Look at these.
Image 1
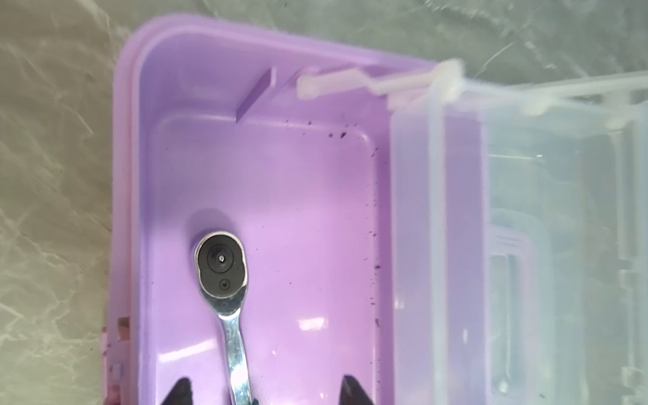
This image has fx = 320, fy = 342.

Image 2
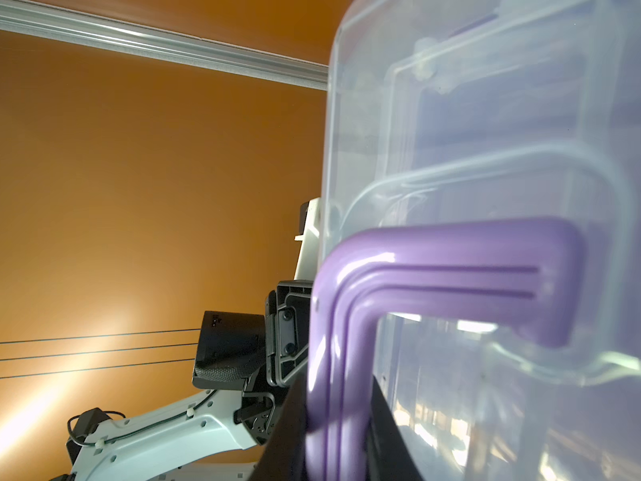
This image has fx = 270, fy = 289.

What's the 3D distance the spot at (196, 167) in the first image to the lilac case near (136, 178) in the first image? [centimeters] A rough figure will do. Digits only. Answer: 8
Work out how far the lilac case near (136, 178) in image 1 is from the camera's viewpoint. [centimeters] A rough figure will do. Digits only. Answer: 9
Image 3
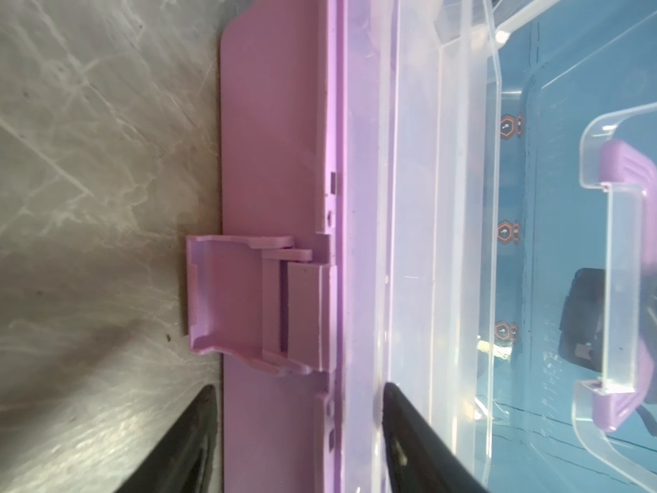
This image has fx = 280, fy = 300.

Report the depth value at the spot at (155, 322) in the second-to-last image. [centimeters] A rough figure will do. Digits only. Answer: 68
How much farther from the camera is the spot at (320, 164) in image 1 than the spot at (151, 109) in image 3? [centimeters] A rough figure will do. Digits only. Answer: 10
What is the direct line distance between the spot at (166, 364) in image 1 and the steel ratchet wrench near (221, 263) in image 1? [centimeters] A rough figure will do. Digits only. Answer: 6
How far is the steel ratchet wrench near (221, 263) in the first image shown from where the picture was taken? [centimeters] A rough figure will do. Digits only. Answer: 15
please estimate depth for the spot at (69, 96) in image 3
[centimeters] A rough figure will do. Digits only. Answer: 8
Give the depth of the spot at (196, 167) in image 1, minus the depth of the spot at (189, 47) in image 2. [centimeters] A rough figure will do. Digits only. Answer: -46
